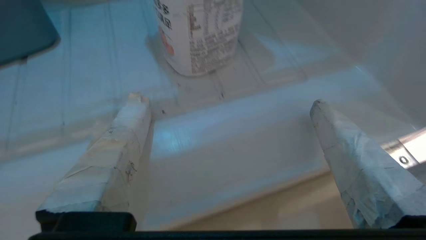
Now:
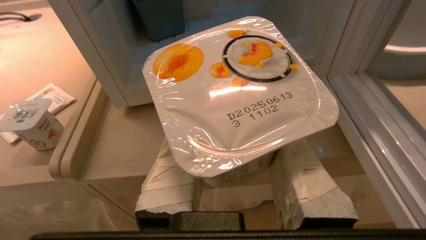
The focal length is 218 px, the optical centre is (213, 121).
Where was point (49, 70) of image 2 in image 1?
out of view
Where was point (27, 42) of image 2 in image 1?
out of view
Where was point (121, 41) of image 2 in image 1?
out of view
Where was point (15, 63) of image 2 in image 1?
out of view
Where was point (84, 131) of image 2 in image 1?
out of view
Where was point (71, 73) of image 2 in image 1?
out of view
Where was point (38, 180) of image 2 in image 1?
out of view
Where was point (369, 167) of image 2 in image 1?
out of view
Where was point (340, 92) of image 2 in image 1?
out of view
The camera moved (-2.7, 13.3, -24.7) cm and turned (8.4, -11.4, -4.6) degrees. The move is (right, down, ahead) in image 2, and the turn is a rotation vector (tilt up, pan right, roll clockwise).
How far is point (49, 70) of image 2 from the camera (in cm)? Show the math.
In image 1: out of view, so can't triangulate
Depth ≈ 49.8 cm
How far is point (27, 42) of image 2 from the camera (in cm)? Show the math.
In image 1: out of view, so can't triangulate
Depth ≈ 60.4 cm
